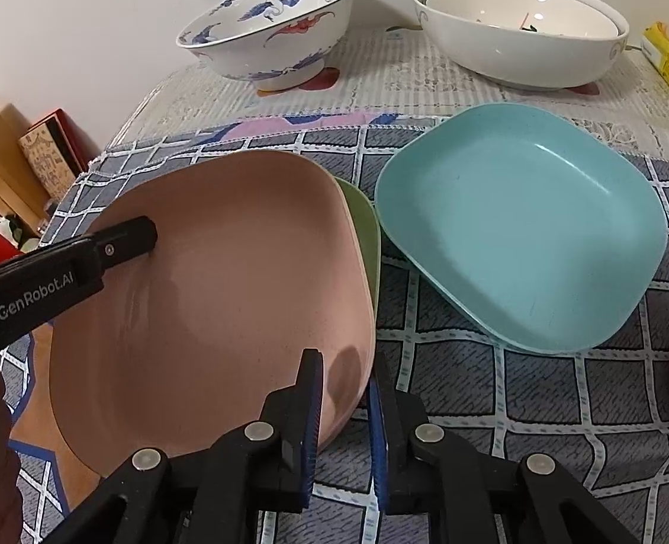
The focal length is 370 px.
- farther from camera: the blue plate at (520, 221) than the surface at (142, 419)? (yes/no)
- yes
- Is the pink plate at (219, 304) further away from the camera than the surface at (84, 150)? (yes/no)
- no
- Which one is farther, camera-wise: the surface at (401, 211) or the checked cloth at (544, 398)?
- the surface at (401, 211)
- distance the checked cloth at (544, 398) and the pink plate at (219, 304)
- 14.9 centimetres
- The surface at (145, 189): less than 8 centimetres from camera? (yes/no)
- no
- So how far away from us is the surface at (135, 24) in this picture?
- 37.3 centimetres
